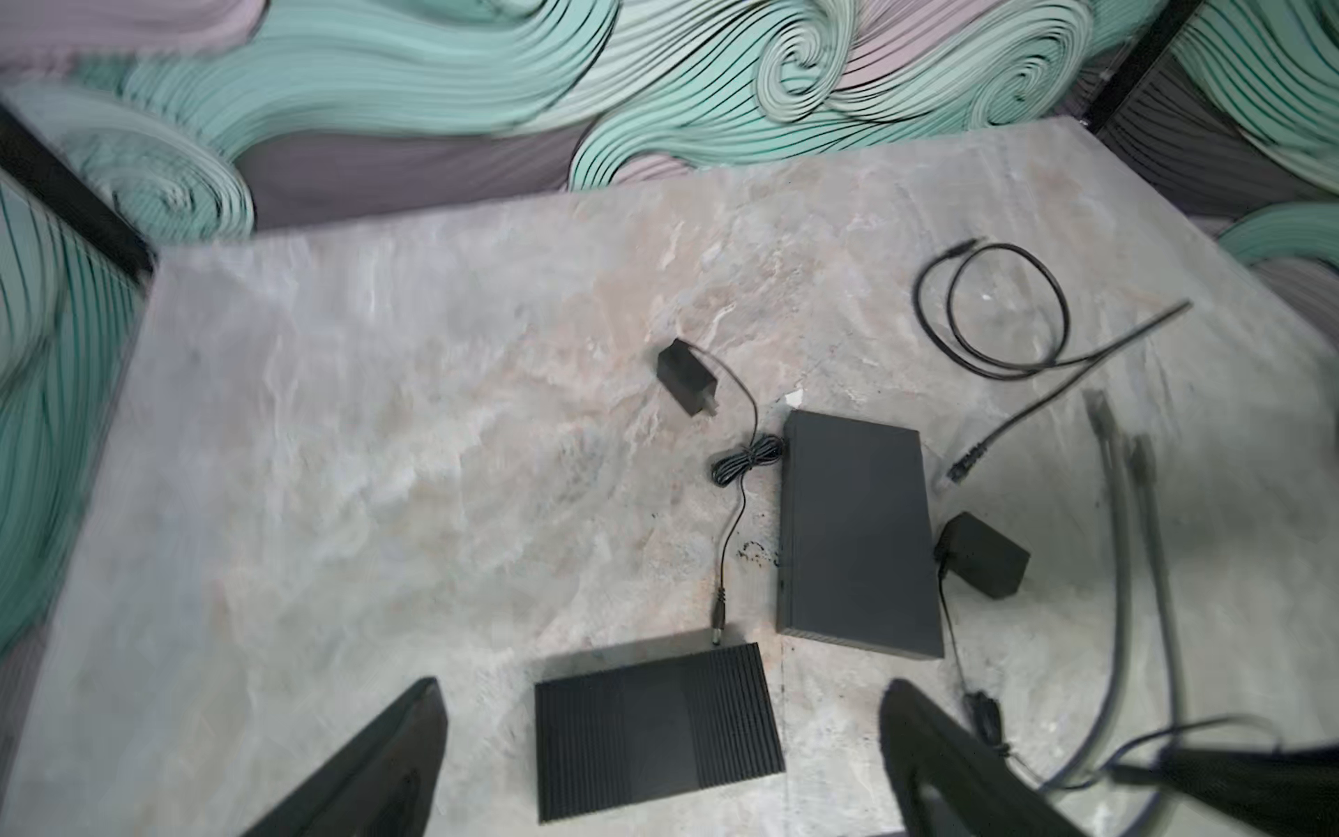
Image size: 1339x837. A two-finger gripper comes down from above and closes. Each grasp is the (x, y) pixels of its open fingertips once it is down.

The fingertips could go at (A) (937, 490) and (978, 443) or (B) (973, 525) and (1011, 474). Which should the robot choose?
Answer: A

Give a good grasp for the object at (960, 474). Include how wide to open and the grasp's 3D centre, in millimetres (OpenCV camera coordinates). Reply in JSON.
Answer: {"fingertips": [[942, 452], [978, 483]], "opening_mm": 33, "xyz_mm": [244, 28, 381]}

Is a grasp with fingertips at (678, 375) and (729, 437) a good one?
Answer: No

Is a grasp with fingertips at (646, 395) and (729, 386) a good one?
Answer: Yes

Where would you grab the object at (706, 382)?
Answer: [[652, 357], [721, 427]]

